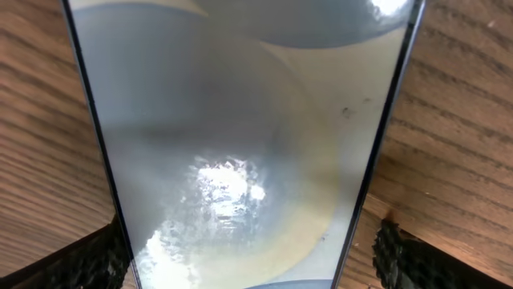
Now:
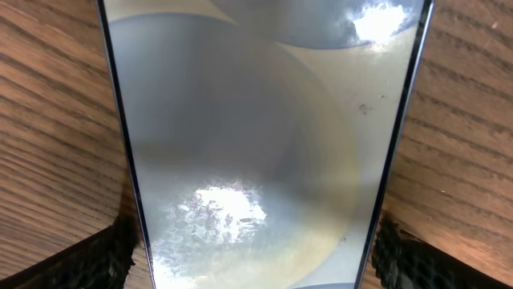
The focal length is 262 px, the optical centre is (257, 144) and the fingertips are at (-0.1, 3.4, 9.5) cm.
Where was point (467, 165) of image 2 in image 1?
[453, 168]
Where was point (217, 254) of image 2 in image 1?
[196, 249]
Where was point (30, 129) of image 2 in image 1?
[2, 122]
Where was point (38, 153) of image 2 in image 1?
[12, 146]
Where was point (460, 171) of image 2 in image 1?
[446, 174]
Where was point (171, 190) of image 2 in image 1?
[149, 186]
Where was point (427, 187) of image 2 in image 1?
[412, 189]
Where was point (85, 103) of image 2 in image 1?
[57, 97]
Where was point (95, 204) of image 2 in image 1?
[76, 197]
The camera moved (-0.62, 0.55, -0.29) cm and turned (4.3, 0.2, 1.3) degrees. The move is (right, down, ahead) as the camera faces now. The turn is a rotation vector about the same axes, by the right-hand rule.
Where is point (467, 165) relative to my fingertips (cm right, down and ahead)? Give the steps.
Match in image 1: (453, 168)
Lens distortion: small
Without the rotation = (453, 168) rotated by (-4.3, -0.2, -1.3) degrees = (454, 183)
Parallax in y = 183 − 165 = 18 px
Pixels from centre = 183 − 144 = 39 px
Depth = (focal length × move down − pixels from centre × move ahead) / parallax = (262 × 0.55 − 39 × (-0.29)) / 18 = (144.1 − (-11.31)) / 18 = 155.41 / 18 = 8.6 cm
Right of the camera = (x − centre x) × depth / focal length = (467 − 257) × 8.6 / 262 = 6.9 cm
Down from the camera = (y − centre y) × depth / focal length = (165 − 144) × 8.6 / 262 = 0.7 cm
From the fingertips = (right, down, depth) − fingertips = (6.9, 0.7, 8.6) − (-0.1, 3.4, 9.5) = (7.0, -2.7, -0.9) cm
Would closing now pinch that exact spot? no
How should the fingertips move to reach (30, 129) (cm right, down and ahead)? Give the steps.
Match in image 1: (2, 122)
Lens distortion: small
Without the rotation = (2, 122) rotated by (-4.3, -0.2, -1.3) degrees = (1, 147)
Parallax in x = 1 − 30 = -29 px
Pixels from centre = 1 − 257 = -256 px
Depth = (focal length × move right − pixels from centre × move ahead) / parallax = (262 × (-0.62) − (-256) × (-0.29)) / (-29) = (-162.44 − 74.24) / (-29) = -236.68 / (-29) = 8.2 cm
Right of the camera ≈ -7.3 cm
Down from the camera ≈ -0.5 cm
From the fingertips = (right, down, depth) − fingertips = (-7.3, -0.5, 8.2) − (-0.1, 3.4, 9.5) = (-7.2, -3.9, -1.3) cm
Would closing now pinch that exact spot? no
